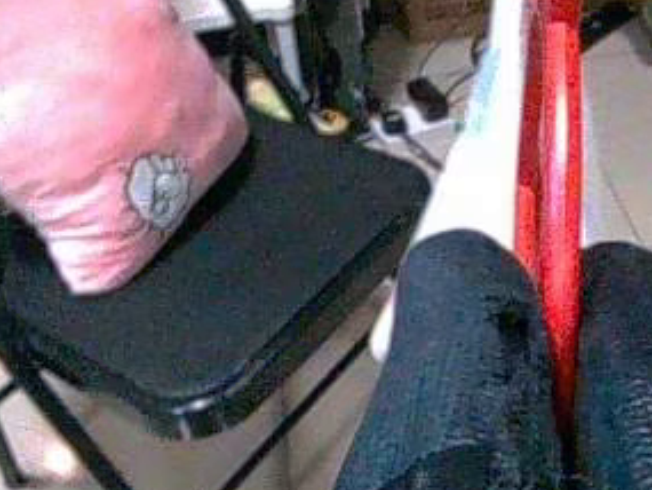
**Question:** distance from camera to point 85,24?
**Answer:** roughly 79.7 cm

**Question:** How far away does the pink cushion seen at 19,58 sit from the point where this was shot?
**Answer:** roughly 77.6 cm

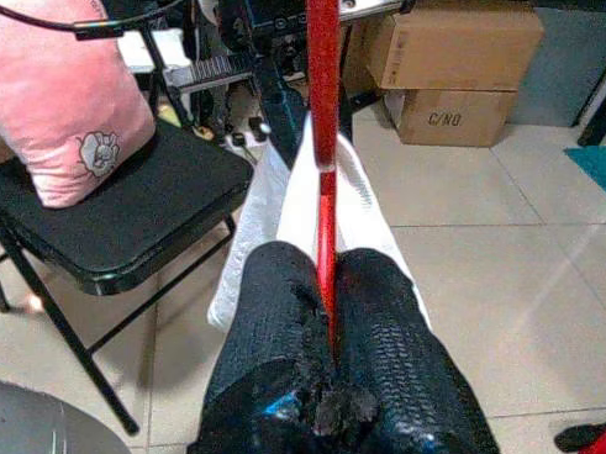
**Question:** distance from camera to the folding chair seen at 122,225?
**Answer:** roughly 75.5 cm

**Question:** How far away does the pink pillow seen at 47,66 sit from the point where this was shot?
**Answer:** roughly 68.0 cm

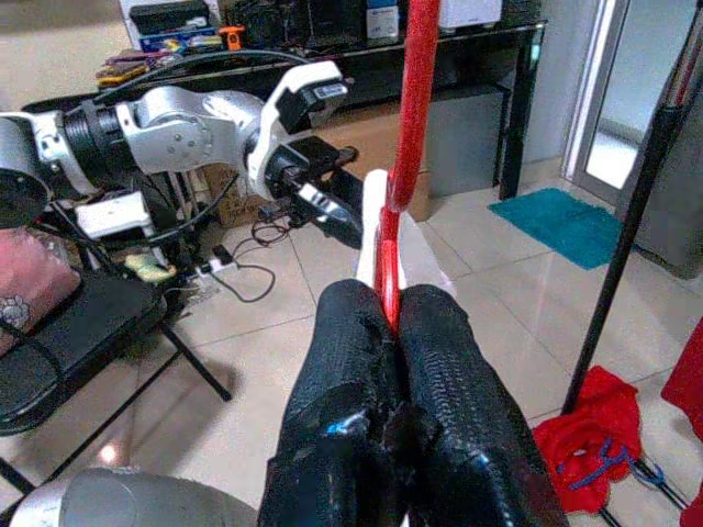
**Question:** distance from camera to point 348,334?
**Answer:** roughly 7.2 cm

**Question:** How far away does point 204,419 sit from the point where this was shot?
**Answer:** roughly 103.3 cm

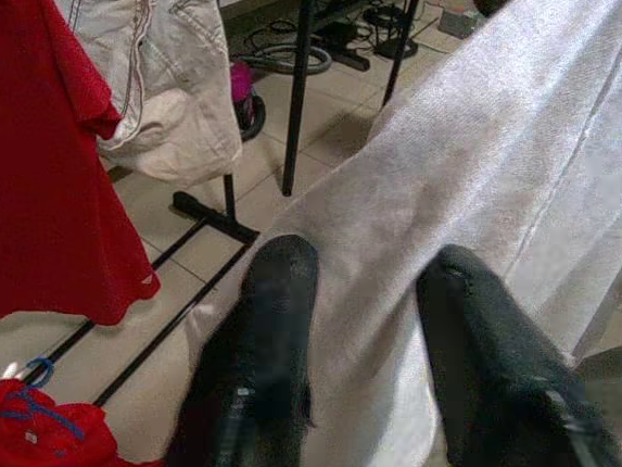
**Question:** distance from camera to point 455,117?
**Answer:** roughly 9.6 cm

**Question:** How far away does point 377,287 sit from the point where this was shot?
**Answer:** roughly 9.9 cm

